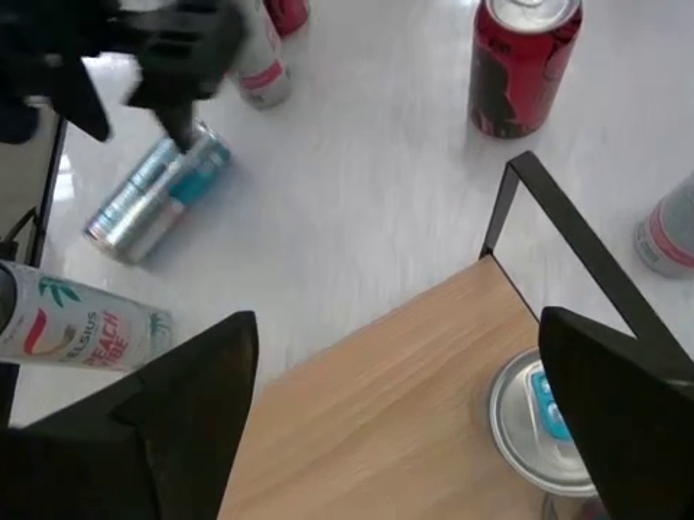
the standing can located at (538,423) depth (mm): 163
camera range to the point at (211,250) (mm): 415
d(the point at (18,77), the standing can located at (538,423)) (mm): 242
